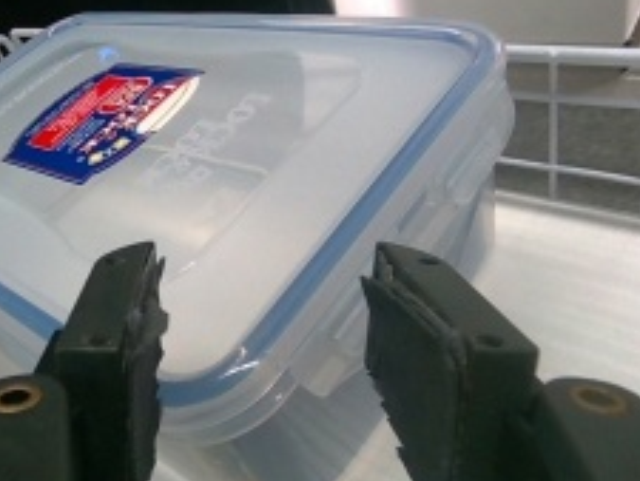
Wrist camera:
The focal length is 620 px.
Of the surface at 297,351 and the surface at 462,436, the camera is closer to the surface at 462,436.
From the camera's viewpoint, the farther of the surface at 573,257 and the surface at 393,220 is the surface at 573,257.
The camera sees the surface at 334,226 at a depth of 118 millimetres.
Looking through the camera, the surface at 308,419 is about 136 millimetres away.
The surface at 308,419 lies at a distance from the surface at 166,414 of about 41 millimetres.
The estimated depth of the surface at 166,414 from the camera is 103 millimetres.
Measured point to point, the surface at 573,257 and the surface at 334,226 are 100 millimetres apart.
